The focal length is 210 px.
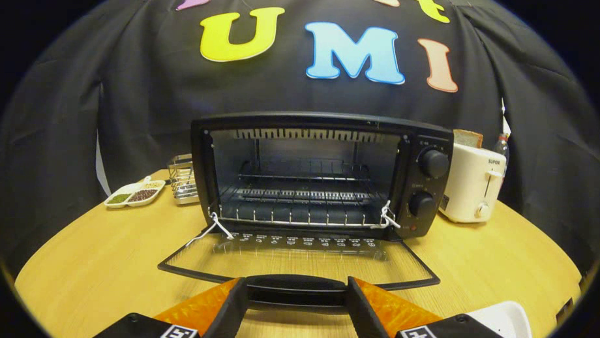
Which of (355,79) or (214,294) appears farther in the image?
(355,79)

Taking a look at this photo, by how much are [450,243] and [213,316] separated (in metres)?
0.321

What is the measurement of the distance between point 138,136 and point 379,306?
93.0cm

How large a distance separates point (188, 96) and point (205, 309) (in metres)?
0.761

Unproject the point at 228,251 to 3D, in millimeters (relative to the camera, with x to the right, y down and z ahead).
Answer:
(-90, 115, 232)

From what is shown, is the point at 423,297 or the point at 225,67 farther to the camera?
the point at 225,67

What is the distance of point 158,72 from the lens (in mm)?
589

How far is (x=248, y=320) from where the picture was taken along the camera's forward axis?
137mm

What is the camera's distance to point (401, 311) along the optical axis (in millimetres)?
75

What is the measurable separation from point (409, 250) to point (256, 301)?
0.654 feet

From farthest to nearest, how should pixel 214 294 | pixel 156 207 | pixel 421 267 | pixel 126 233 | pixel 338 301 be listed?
pixel 156 207
pixel 126 233
pixel 421 267
pixel 338 301
pixel 214 294

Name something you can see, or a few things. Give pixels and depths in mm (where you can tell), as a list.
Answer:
- toaster oven [323,175]
- glass door [297,257]
- white dish [509,322]
- small metal rack [182,177]
- door handle [297,290]: 122 mm
- wooden counter [94,271]

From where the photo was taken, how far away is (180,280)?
175mm

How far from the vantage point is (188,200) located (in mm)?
354

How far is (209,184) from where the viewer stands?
0.238m

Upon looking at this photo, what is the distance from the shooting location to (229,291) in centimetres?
10.6

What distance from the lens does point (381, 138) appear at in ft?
0.721

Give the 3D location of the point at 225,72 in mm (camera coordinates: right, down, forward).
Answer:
(-251, -393, 620)
